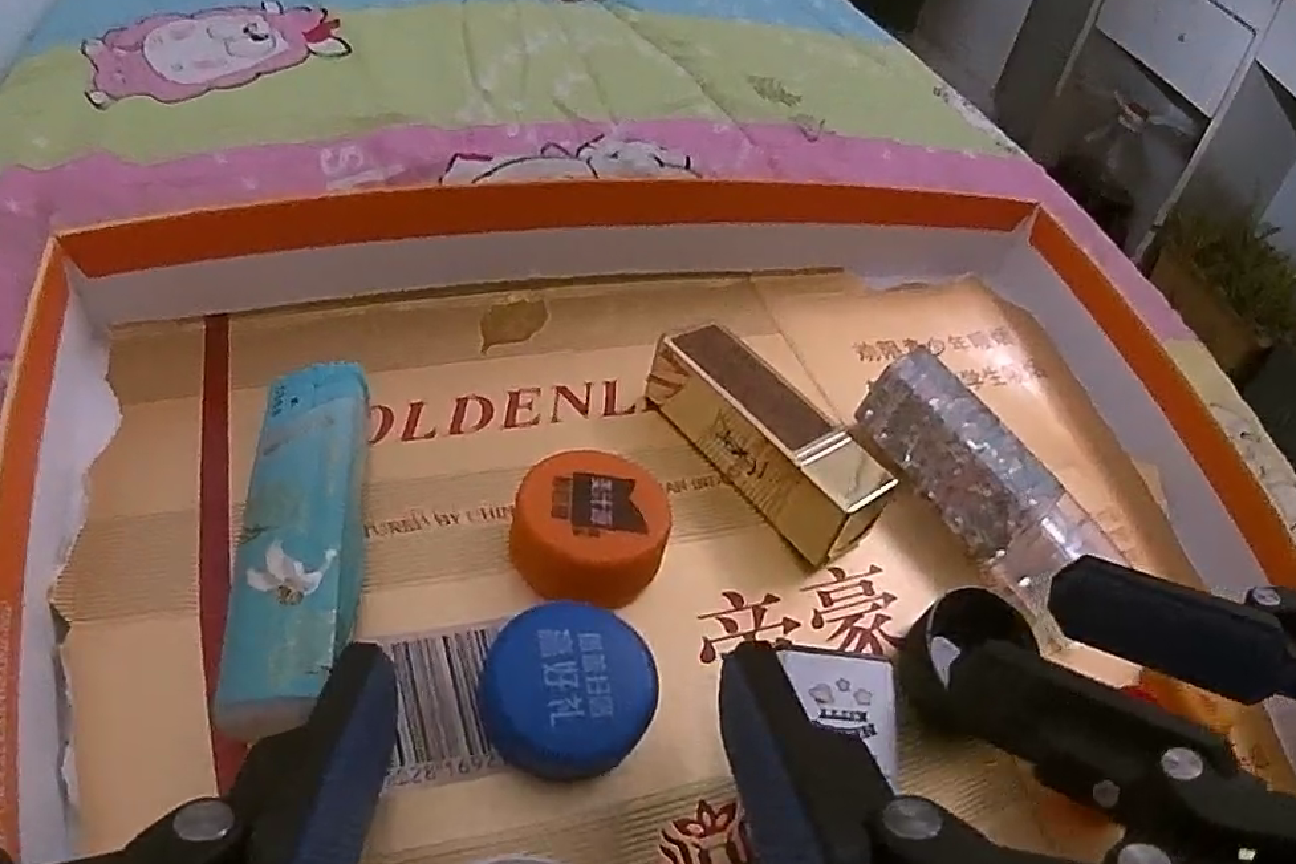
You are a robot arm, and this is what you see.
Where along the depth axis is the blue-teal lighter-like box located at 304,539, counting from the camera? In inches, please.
5.4 inches
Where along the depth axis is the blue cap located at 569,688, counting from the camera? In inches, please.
5.0 inches
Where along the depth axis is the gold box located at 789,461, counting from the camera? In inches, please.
6.3 inches
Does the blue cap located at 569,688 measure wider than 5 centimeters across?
no
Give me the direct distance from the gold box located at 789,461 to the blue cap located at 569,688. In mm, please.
66 millimeters
